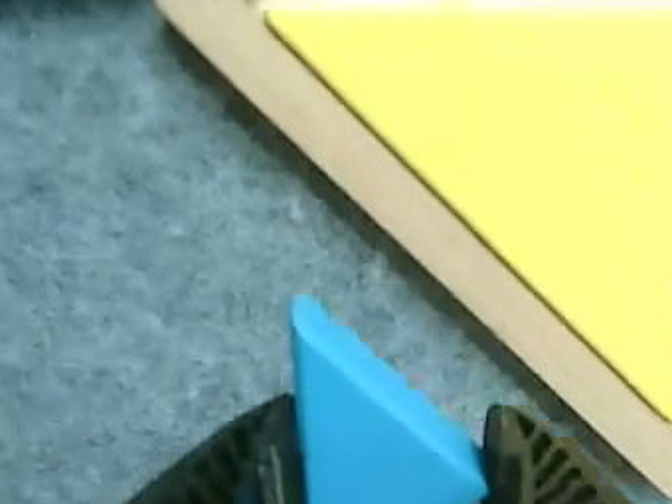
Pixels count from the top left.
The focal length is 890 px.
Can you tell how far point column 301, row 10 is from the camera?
About 14 centimeters

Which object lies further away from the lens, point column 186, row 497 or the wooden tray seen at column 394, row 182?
The wooden tray seen at column 394, row 182

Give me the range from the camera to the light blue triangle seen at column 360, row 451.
About 11 centimeters

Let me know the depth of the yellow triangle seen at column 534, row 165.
About 14 centimeters

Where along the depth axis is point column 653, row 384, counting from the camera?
About 15 centimeters

